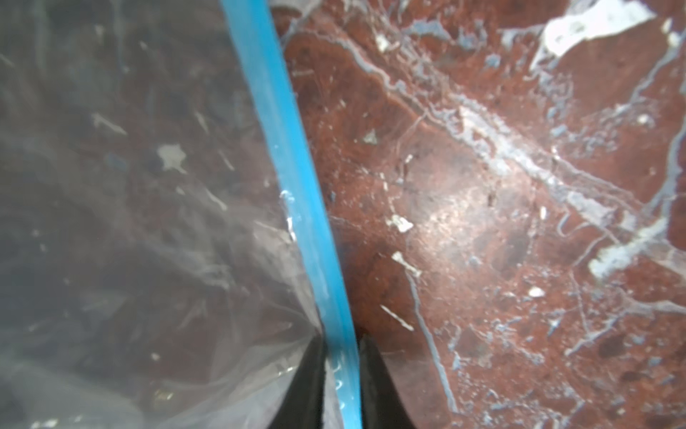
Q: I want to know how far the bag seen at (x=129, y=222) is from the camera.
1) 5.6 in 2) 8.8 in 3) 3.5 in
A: 3) 3.5 in
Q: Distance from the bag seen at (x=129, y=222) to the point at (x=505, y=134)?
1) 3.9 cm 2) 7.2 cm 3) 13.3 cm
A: 3) 13.3 cm
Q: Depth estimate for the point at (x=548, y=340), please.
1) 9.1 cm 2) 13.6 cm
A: 1) 9.1 cm
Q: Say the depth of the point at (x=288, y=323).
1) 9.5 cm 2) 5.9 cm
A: 1) 9.5 cm
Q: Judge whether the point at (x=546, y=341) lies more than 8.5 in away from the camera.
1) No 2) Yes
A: 1) No
